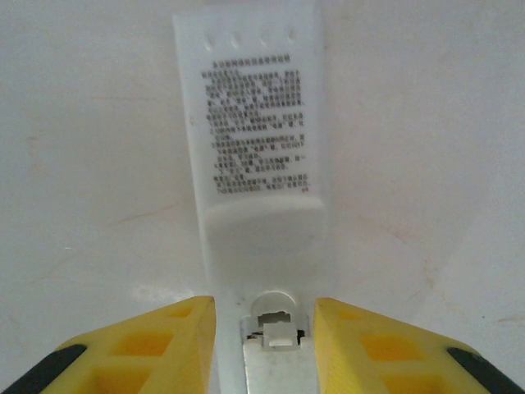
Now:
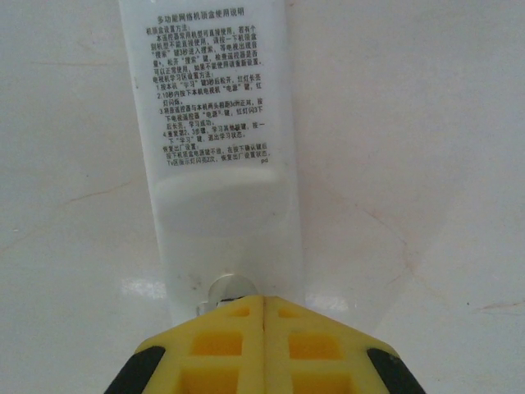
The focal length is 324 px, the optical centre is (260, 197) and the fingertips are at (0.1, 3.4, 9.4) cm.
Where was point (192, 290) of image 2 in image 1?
[236, 305]
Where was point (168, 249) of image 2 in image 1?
[214, 268]
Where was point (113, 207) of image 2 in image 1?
[159, 227]
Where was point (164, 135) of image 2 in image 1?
[215, 166]
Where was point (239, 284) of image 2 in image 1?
[280, 300]
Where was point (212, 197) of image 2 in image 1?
[257, 222]
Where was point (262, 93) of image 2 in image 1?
[304, 130]
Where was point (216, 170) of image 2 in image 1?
[261, 198]
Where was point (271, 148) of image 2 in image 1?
[311, 178]
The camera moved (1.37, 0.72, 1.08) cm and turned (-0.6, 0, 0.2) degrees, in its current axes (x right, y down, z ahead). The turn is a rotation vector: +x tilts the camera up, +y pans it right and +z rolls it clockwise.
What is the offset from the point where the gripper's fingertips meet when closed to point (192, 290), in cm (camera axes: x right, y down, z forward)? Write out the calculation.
Same point in image 1: (236, 305)
Lens distortion: small
Corrected for the turn = (236, 305) rotated by (0.6, 0, -0.2) degrees = (236, 301)
Parallax in x = 236 - 192 = 44 px
Pixels from centre = 236 - 260 = -24 px
Depth = (focal length × move right - pixels from centre × move ahead) / parallax = (324 × 1.37 - (-24) × 1.08) / 44 = (443.88 - (-25.92)) / 44 = 469.8 / 44 = 10.7 cm
Right of the camera = (x - centre x) × depth / focal length = (192 - 260) × 10.7 / 324 = -2.2 cm
Down from the camera = (y - centre y) × depth / focal length = (290 - 197) × 10.7 / 324 = 3.1 cm
Offset = (right, down, depth) - fingertips = (-2.2, 3.1, 10.7) - (0.1, 3.4, 9.4) = (-2.3, -0.3, 1.3) cm
Between the fingers? maybe
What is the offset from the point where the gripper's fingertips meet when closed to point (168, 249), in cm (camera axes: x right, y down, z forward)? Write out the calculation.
Same point in image 1: (214, 268)
Lens distortion: small
Corrected for the turn = (214, 268) rotated by (0.6, 0, -0.2) degrees = (214, 265)
Parallax in x = 214 - 168 = 46 px
Pixels from centre = 214 - 260 = -46 px
Depth = (focal length × move right - pixels from centre × move ahead) / parallax = (324 × 1.37 - (-46) × 1.08) / 46 = (443.88 - (-49.68)) / 46 = 493.56 / 46 = 10.7 cm
Right of the camera = (x - centre x) × depth / focal length = (168 - 260) × 10.7 / 324 = -3.0 cm
Down from the camera = (y - centre y) × depth / focal length = (249 - 197) × 10.7 / 324 = 1.7 cm
Offset = (right, down, depth) - fingertips = (-3.0, 1.7, 10.7) - (0.1, 3.4, 9.4) = (-3.1, -1.7, 1.3) cm
Between the fingers? no
